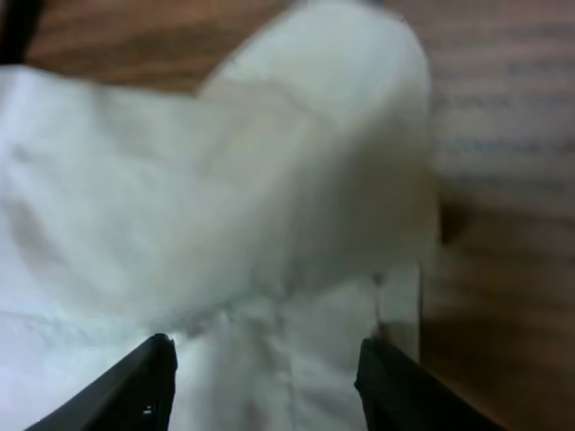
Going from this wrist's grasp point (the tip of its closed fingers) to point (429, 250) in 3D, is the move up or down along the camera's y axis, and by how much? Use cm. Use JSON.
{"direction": "up", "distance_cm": 2.5}

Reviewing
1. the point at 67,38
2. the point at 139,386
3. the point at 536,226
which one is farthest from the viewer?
the point at 67,38

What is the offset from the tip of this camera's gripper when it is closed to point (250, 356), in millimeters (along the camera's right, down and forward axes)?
(-6, 9, 25)

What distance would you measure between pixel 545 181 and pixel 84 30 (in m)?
0.17

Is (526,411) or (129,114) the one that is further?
(129,114)

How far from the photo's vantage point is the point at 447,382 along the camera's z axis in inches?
4.16

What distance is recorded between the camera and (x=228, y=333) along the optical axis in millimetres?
122

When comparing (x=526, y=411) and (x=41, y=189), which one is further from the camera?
(x=41, y=189)

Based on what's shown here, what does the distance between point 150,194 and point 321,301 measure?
66 mm

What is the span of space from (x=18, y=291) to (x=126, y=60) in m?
0.10

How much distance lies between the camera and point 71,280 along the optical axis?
0.445ft

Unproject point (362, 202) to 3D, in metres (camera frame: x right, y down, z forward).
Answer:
(0.021, -0.004, 0.112)

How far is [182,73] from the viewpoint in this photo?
0.13 metres

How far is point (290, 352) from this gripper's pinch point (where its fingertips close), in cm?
2.4

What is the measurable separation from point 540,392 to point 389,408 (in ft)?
0.16

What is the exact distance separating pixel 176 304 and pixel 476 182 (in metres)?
0.10

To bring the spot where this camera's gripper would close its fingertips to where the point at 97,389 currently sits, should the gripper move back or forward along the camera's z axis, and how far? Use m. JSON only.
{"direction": "back", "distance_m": 0.031}

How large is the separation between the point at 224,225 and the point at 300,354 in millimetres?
45

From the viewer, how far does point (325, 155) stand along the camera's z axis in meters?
0.11

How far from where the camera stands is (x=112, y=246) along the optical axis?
0.13 m

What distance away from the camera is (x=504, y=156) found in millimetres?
101

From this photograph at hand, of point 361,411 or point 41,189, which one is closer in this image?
point 361,411

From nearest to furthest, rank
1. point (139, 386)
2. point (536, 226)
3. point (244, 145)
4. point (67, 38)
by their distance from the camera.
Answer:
point (139, 386), point (536, 226), point (244, 145), point (67, 38)

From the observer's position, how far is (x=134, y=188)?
0.425 ft

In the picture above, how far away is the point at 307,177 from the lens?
0.12 meters

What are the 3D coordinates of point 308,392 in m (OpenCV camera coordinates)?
(0.006, 0.052, 0.115)

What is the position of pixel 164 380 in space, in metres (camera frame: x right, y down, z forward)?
(-0.028, 0.037, 0.087)
